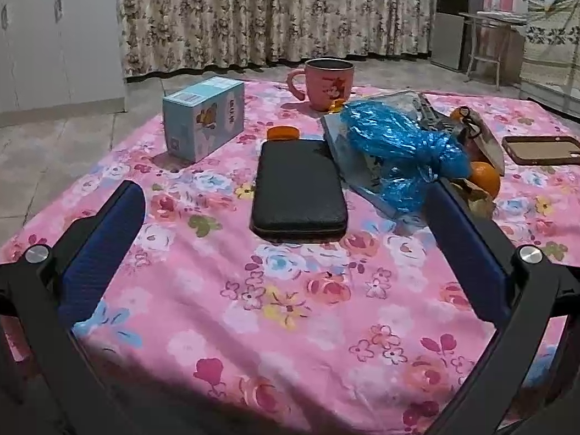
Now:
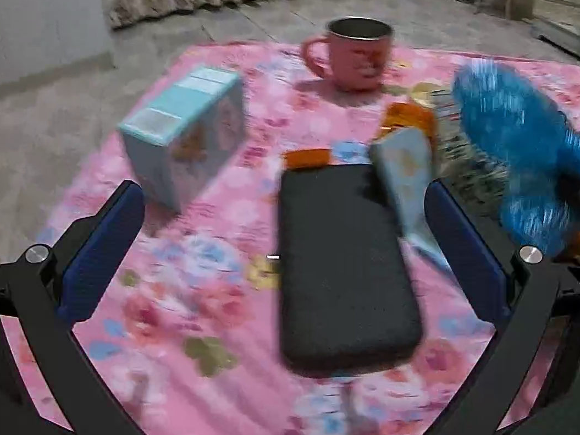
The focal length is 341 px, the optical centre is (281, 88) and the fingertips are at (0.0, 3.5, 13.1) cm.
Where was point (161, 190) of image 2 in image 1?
[184, 145]
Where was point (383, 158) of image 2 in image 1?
[328, 128]
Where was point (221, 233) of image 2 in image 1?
[221, 172]
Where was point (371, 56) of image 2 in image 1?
[336, 82]
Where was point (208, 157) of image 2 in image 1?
[216, 129]
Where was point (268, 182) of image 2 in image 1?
[254, 151]
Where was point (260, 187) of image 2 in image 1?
[249, 153]
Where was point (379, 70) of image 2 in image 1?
[342, 94]
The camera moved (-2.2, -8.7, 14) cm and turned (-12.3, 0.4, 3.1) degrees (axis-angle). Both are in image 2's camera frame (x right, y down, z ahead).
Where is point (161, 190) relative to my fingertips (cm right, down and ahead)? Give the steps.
In image 1: (184, 145)
Lens distortion: noticeable, but triangulation still works here
Without the rotation = (184, 145) rotated by (12.3, -0.4, -3.1) degrees = (184, 76)
Disparity in y = 76 − 190 = -114 px
Pixels from centre = 76 − 88 = -12 px
Depth = (focal length × move down − pixels from centre × move ahead) ÷ disparity = (341 × (-8.7) − (-12) × 14) ÷ (-114) = (-2966.7 − (-168)) ÷ (-114) = -2798.7 ÷ (-114) = 24.5 cm
Right of the camera ≈ -9.4 cm
Down from the camera ≈ 8.0 cm
Offset = (right, down, depth) − fingertips = (-9.4, 8.0, 24.5) − (0.0, 3.5, 13.1) = (-9.4, 4.5, 11.4) cm
Between the fingers? no
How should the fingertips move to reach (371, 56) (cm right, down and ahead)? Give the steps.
In image 1: (336, 82)
Lens distortion: small
Without the rotation = (336, 82) rotated by (12.3, -0.4, -3.1) degrees = (333, 4)
Disparity in y = 4 − 56 = -52 px
Pixels from centre = 4 − 88 = -84 px
Depth = (focal length × move down − pixels from centre × move ahead) ÷ disparity = (341 × (-8.7) − (-84) × 14) ÷ (-52) = (-2966.7 − (-1176)) ÷ (-52) = -1790.7 ÷ (-52) = 34.4 cm
Right of the camera ≈ 9.3 cm
Down from the camera ≈ -3.3 cm
Offset = (right, down, depth) − fingertips = (9.3, -3.3, 34.4) − (0.0, 3.5, 13.1) = (9.3, -6.8, 21.3) cm
Between the fingers? no
